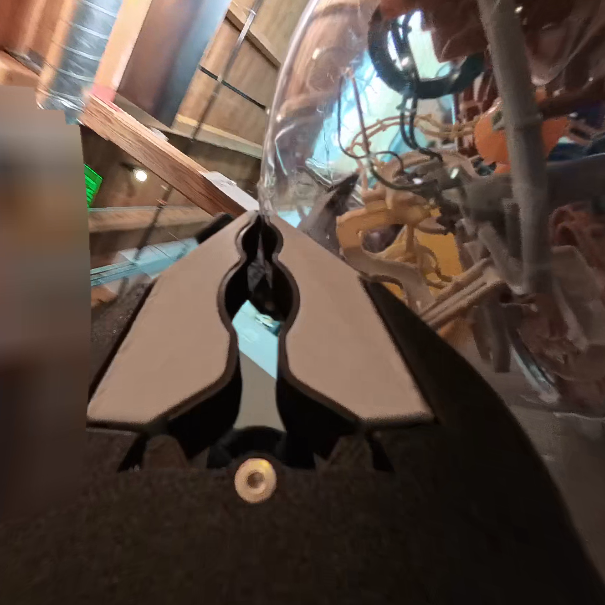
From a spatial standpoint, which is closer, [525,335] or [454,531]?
[454,531]

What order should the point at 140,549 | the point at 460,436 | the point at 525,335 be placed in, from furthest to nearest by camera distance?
1. the point at 525,335
2. the point at 460,436
3. the point at 140,549

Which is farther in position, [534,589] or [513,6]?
[513,6]

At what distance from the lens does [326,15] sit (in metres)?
0.116

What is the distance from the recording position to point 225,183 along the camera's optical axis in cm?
215.7

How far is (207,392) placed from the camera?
2.76 inches

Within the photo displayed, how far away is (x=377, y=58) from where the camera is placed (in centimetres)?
11.1

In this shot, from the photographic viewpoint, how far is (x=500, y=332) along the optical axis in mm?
119

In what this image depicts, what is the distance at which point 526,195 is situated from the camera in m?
0.091

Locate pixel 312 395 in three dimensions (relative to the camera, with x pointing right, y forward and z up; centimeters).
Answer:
(0.1, 7.2, -1.6)

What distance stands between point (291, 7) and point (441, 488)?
5570 mm

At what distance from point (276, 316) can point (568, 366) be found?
0.795 feet

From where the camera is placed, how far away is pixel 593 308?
0.104m

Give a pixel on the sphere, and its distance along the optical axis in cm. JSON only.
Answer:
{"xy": [492, 120], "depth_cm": 9.5}

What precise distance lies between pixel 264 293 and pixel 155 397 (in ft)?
0.764

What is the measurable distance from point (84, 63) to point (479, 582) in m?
2.436

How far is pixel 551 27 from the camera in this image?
0.077 metres

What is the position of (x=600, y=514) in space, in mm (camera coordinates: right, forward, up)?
(107, 161, -75)
